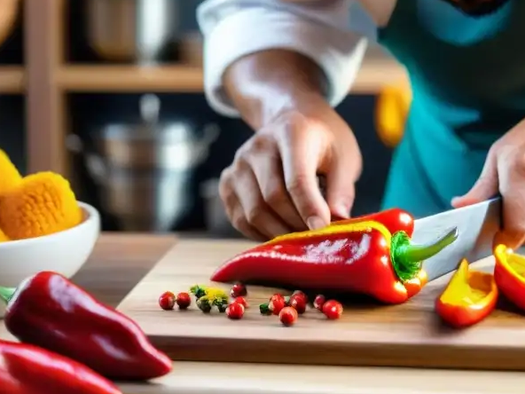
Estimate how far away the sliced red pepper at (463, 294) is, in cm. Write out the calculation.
Opposite edges: (487, 272), (451, 326)
Actual size: about 5.8 cm
Size in pixels = sqrt((487 - 451)^2 + (326 - 272)^2) = 65 px
Focal length: about 1150 px
Depth = focal length * actual size / size in pixels = 1150 * 5.8 / 65 = 102.6 cm
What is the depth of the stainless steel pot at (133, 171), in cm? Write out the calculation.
Opposite edges: (99, 197), (218, 126)
Actual size: about 30.0 cm
Size in pixels = sqrt((218 - 99)^2 + (197 - 126)^2) = 139 px
Depth = focal length * actual size / size in pixels = 1150 * 30.0 / 139 = 248.2 cm
